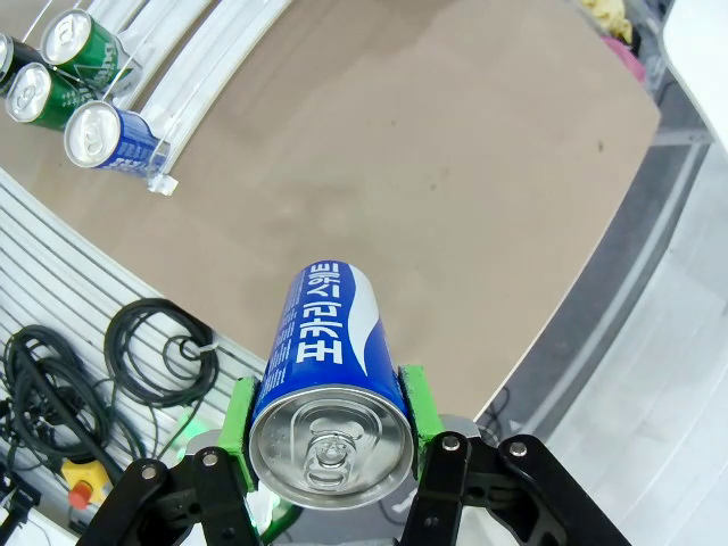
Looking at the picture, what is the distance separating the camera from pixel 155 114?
0.37 m

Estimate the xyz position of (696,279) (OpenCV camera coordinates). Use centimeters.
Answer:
(127.9, -0.9, 123.5)

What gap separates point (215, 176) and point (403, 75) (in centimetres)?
22.6

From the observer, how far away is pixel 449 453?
0.310 ft

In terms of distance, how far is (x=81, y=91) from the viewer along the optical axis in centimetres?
28.3

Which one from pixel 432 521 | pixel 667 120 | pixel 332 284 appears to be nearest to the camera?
pixel 432 521

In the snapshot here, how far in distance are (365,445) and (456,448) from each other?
0.098ft

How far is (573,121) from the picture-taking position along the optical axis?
45.0 centimetres

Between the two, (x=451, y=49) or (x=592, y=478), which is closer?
(x=451, y=49)

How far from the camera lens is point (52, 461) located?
53.8 centimetres

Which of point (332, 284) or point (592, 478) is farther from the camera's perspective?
point (592, 478)

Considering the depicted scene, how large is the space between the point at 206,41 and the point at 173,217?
19.2 centimetres

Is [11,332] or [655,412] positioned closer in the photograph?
[11,332]

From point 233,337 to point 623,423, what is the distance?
1.41 meters

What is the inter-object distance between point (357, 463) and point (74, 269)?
595mm

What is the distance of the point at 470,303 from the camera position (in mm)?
470

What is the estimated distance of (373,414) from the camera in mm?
112

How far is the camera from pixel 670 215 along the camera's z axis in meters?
1.47

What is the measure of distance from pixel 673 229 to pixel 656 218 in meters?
0.11

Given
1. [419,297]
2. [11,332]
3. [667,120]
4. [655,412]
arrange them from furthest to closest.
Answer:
[667,120]
[655,412]
[11,332]
[419,297]

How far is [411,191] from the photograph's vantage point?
1.429 feet

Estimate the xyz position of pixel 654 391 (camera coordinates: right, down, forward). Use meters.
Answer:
(1.023, 0.389, 1.177)

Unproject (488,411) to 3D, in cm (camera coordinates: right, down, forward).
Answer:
(47.7, 49.9, 150.0)
